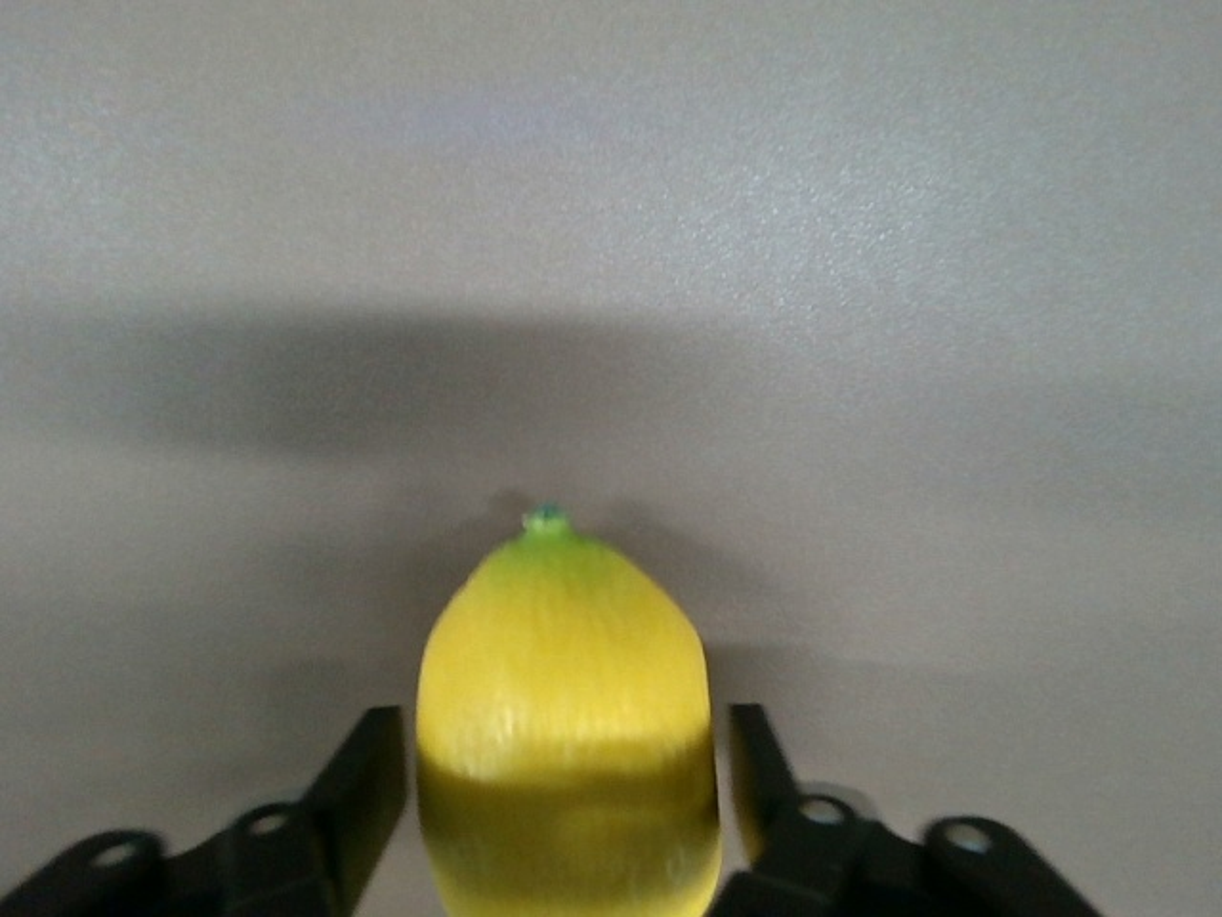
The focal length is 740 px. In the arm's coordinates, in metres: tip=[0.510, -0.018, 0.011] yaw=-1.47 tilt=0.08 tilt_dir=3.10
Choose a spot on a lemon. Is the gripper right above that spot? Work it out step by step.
Lemon: at (566, 688)
Where the gripper would land: (567, 730)
Error right in the picture ≈ 0.002 m
Error up in the picture ≈ 0.030 m
Picture right, in the arm's axes = (cos(yaw), sin(yaw)) = (cos(-1.47), sin(-1.47)) = (0.101, -0.995)
Picture up, in the arm's axes = (-sin(yaw), cos(yaw)) = (0.995, 0.101)
Move = error right × picture right + error up × picture up = 0.002 × (0.101, -0.995) + 0.030 × (0.995, 0.101) = (0.030, 0.001) m
Goal = tip + move = (0.510, -0.018) + (0.030, 0.001) = (0.540, -0.017) m
Distance to move = √(0.030² + 0.001²) = 0.030 m
Lined up (within 0.02 m)? 0.030 ≥ 0.02, so no
